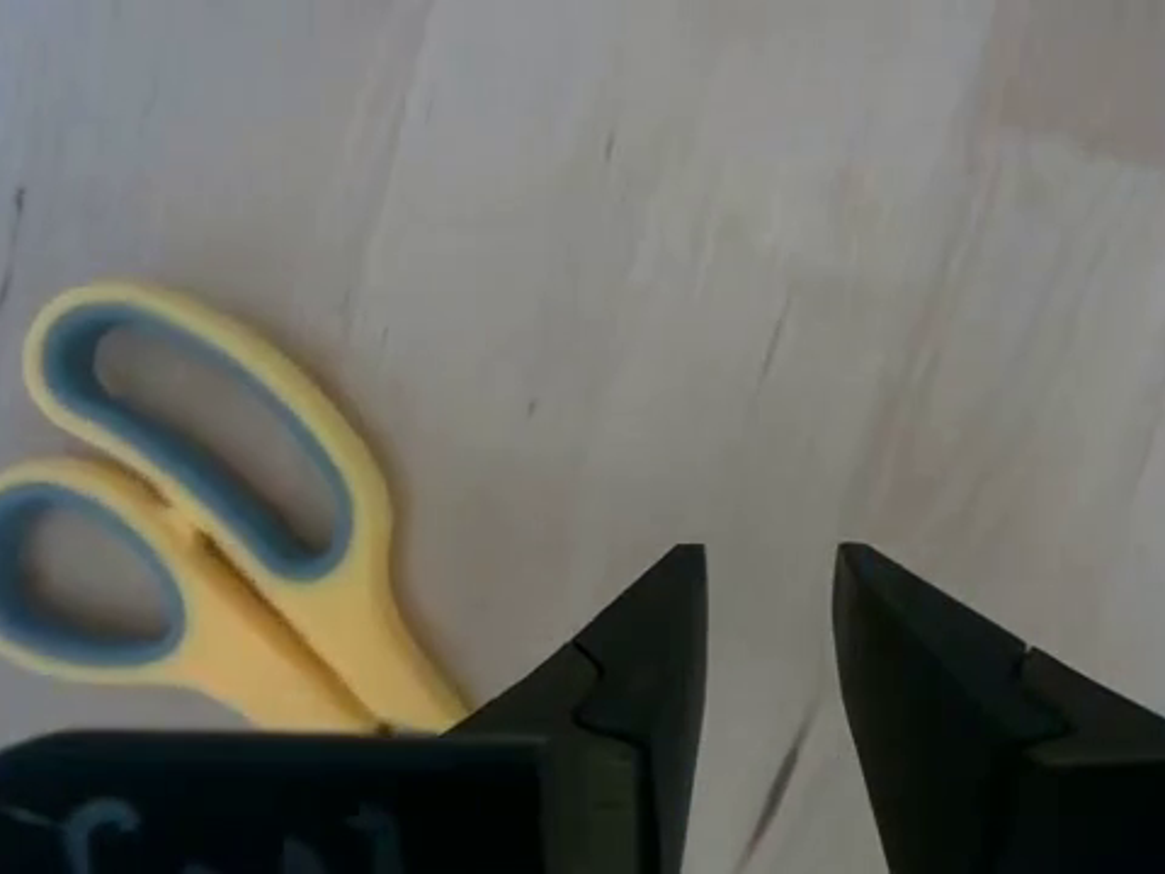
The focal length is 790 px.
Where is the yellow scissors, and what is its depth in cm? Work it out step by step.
Pixel: (290, 642)
Edges: (192, 687), (274, 350)
Span in the image = sqrt((274 - 192)**2 + (687 - 350)**2) = 347 px
Actual span ~ 6.0 cm
Distance = focal length * actual span / span in the image = 790 * 6.0 / 347 = 13.7 cm
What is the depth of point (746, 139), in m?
0.136
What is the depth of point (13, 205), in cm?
14.3
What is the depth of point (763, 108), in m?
0.135
